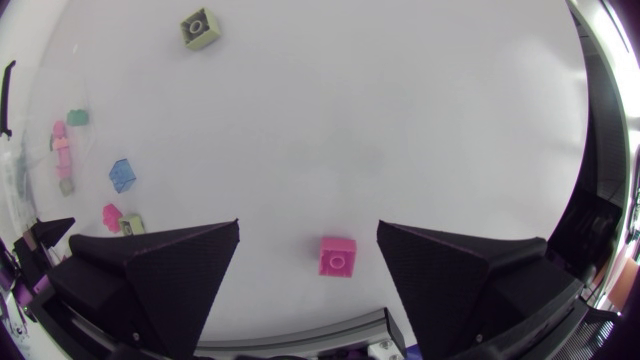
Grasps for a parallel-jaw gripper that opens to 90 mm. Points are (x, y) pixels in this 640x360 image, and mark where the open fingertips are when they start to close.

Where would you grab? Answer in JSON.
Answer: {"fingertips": [[309, 249], [364, 255]]}

